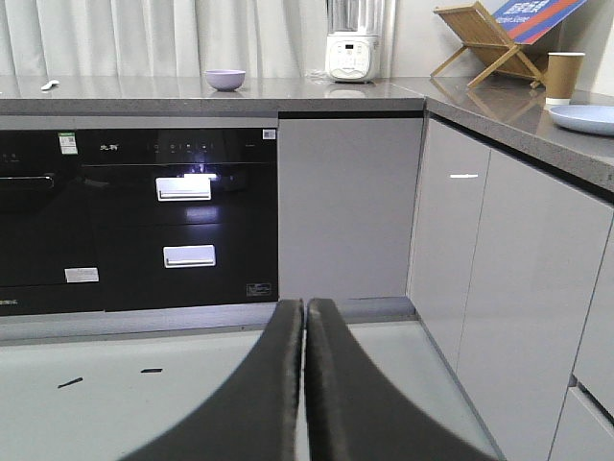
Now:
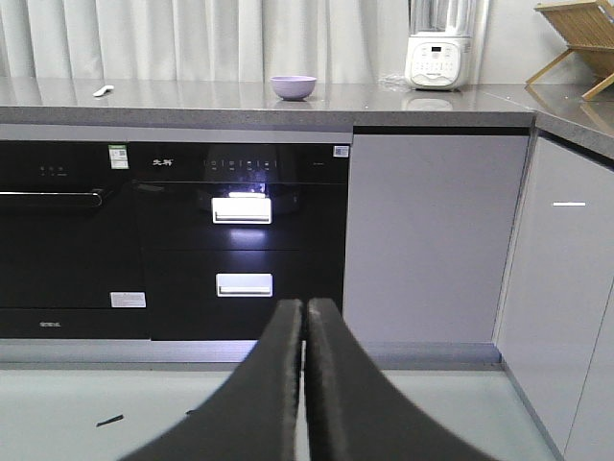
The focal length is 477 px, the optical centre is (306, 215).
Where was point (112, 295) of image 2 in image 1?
[67, 271]
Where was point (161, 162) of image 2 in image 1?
[108, 147]
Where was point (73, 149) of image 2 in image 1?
[25, 137]
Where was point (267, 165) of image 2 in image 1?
[204, 148]
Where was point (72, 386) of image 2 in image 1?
[31, 358]
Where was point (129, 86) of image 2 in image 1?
[73, 82]
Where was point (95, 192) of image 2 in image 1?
[47, 176]
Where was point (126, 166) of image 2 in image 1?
[75, 152]
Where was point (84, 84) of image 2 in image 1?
[28, 80]
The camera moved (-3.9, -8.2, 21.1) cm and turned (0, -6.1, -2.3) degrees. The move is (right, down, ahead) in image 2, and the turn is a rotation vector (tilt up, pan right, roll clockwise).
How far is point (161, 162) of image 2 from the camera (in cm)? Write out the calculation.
Match in image 1: (108, 147)
Lens distortion: small
Without the rotation = (108, 147) rotated by (0, 6.1, 2.3) degrees = (168, 143)
Disparity in y = 143 - 162 = -19 px
Pixels from centre = 143 - 215 = -72 px
Depth = (focal length * move down - pixels from centre * move ahead) / disparity = (477 * (-8.2) - (-72) * 21.1) / (-19) = (-3911.4 - (-1519.2)) / (-19) = -2392.2 / (-19) = 125.9 cm
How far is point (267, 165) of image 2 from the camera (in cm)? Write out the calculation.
Match in image 1: (204, 148)
Lens distortion: small
Without the rotation = (204, 148) rotated by (0, 6.1, 2.3) degrees = (259, 146)
Disparity in y = 146 - 165 = -19 px
Pixels from centre = 146 - 215 = -69 px
Depth = (focal length * move down - pixels from centre * move ahead) / disparity = (477 * (-8.2) - (-69) * 21.1) / (-19) = (-3911.4 - (-1455.9)) / (-19) = -2455.5 / (-19) = 129.2 cm
